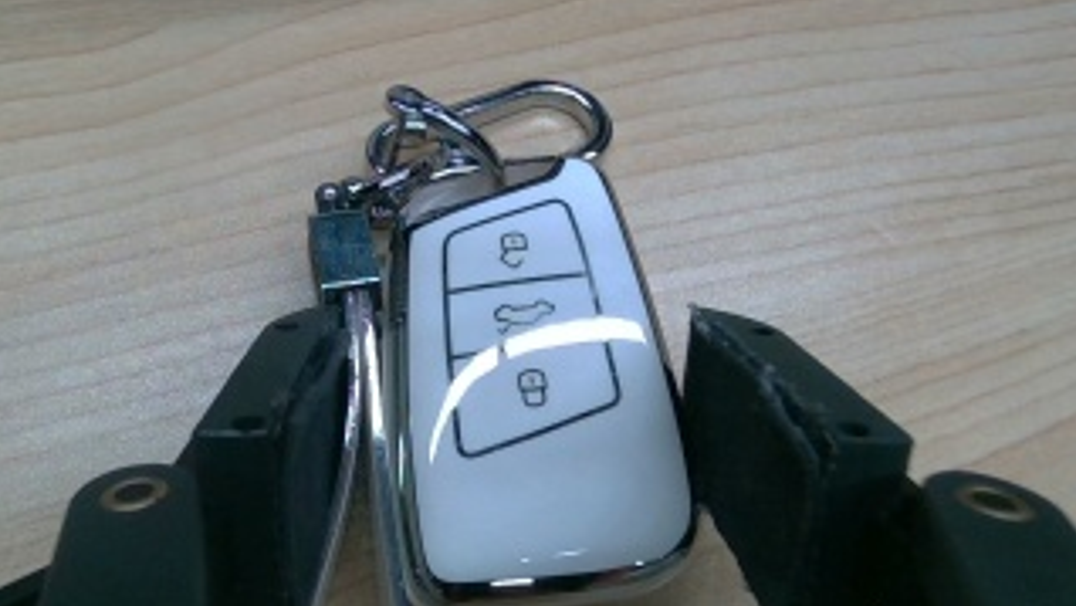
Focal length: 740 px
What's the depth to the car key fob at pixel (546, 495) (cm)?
8.2 cm
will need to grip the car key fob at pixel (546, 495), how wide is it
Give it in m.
0.033 m
